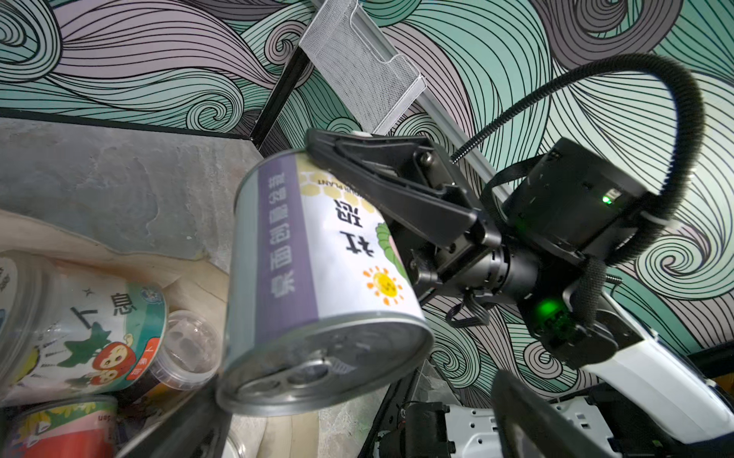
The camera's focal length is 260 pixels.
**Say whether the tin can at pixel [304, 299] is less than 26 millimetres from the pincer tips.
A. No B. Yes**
A

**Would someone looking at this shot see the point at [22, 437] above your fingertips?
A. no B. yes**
A

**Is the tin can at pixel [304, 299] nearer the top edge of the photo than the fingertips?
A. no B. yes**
B

